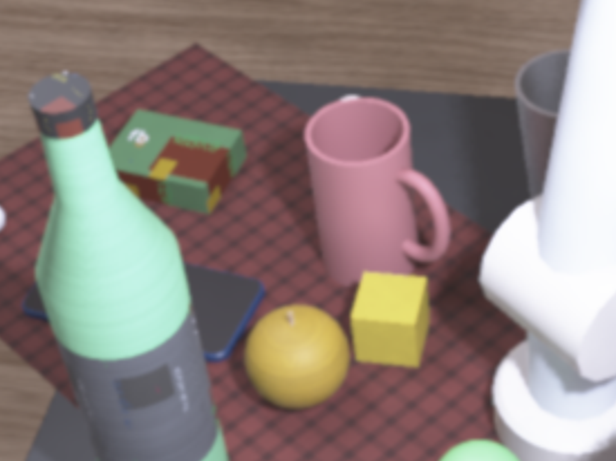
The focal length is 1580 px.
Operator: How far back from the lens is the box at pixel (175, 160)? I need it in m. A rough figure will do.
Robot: Roughly 1.15 meters from the viewpoint.
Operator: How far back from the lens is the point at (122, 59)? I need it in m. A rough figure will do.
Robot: Roughly 2.47 meters from the viewpoint.
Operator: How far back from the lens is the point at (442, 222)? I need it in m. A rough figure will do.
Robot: Roughly 1.02 meters from the viewpoint.
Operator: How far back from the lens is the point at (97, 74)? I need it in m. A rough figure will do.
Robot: Roughly 2.45 meters from the viewpoint.
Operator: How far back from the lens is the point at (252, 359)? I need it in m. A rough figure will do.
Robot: Roughly 0.98 meters from the viewpoint.
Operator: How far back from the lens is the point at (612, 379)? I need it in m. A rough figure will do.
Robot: Roughly 0.92 meters from the viewpoint.
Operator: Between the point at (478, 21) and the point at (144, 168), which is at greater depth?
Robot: The point at (478, 21), I'd say.
